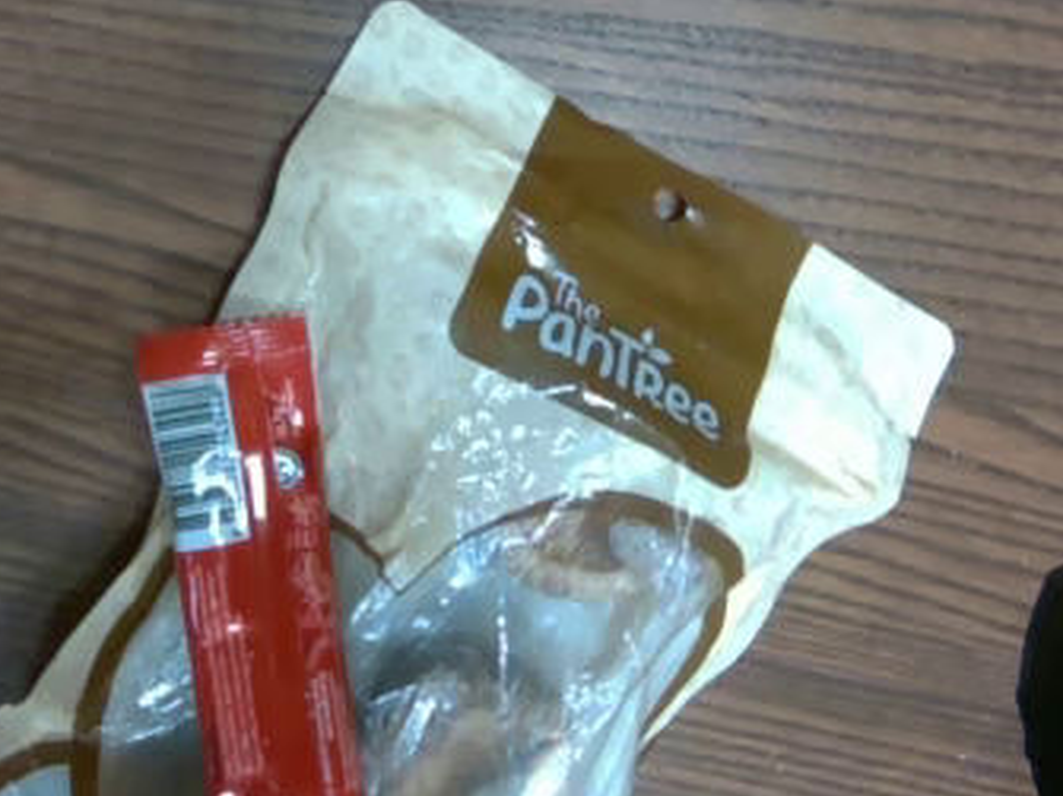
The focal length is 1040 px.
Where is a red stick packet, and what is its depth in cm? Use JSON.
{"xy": [226, 375], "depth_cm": 19.9}
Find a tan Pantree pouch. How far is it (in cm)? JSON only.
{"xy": [629, 382], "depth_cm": 20.7}
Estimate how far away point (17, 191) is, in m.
0.214
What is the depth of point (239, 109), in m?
0.220
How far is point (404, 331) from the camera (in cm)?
20.2
